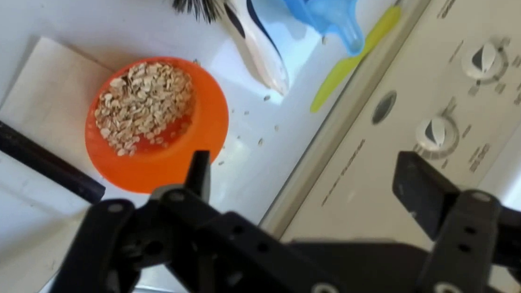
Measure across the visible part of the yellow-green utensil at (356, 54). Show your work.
Physical size ≈ 17.5 cm
Opposite edges: (311, 105), (400, 7)
Size in the image = sqrt((400 - 311)^2 + (105 - 7)^2) = 132 px
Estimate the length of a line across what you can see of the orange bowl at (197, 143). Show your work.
Physical size ≈ 12.7 cm
Opposite edges: (94, 165), (215, 81)
Size in the image = sqrt((215 - 94)^2 + (165 - 81)^2) = 147 px
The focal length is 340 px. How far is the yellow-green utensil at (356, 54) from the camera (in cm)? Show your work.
Depth = focal length * physical size / size in the image = 340 * 17.5 / 132 = 45.1 cm
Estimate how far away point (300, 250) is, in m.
0.090
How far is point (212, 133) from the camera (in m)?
0.337
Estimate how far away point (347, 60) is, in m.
0.437
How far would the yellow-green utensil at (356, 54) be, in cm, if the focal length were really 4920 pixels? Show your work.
Depth = focal length * physical size / size in the image = 4920 * 17.5 / 132 = 652.3 cm
